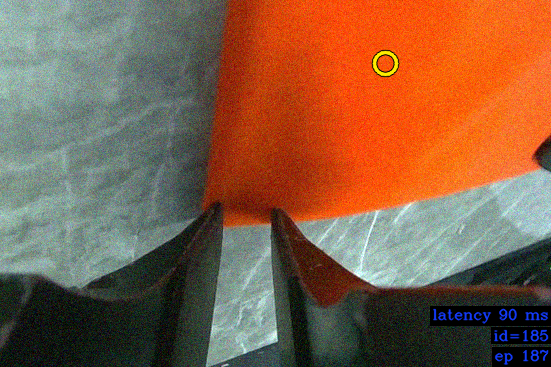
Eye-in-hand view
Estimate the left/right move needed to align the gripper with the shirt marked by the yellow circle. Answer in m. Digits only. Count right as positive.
0.051
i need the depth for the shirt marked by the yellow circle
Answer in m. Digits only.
0.136
